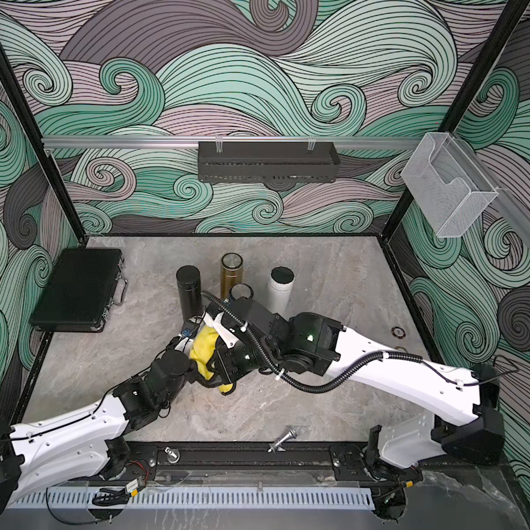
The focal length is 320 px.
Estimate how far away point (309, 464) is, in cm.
75.9
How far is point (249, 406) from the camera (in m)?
0.839
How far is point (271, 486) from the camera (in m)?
0.724
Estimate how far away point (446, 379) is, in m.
0.414
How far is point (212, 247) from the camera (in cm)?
120.7
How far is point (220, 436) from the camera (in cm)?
79.4
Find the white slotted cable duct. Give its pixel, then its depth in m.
(44, 498), 0.705 m
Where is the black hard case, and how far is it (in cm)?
(83, 282), 102.3 cm
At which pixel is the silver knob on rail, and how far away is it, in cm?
(173, 456), 72.5 cm
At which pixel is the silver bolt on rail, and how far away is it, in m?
(278, 445), 0.767 m
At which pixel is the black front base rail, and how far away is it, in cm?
(194, 458), 76.1 cm
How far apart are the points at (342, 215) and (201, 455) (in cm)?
93.6
